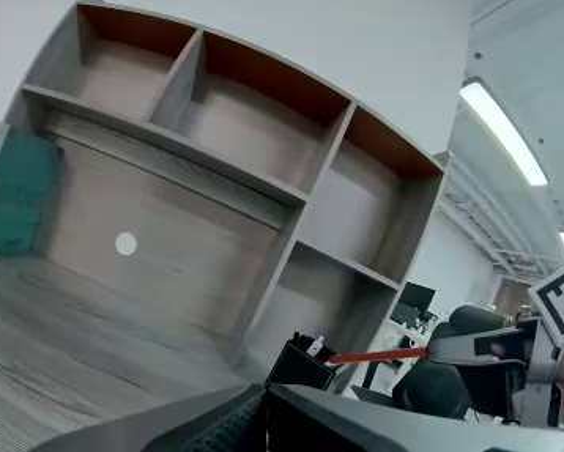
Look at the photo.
Find the distance between the point at <473, 295> and the camera. In cm, please. Round it. Answer in JSON.
Answer: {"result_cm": 393}
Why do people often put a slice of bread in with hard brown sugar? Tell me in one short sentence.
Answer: The sugar takes up moisture from the bread and softens.
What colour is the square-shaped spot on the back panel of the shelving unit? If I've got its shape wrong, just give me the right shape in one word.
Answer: Round
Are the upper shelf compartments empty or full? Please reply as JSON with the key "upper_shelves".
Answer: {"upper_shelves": "empty"}
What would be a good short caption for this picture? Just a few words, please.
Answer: Robot workspace with wooden shelving
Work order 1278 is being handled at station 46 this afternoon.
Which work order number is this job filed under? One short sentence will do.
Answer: The job is filed under work order 1278.
Camera distance of the pen holder located at <300, 361> in cm? Round it. Answer in JSON.
Answer: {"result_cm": 31}
Depth reading at the red pen located at <371, 356> in cm? Round it. Answer in JSON.
Answer: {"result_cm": 27}
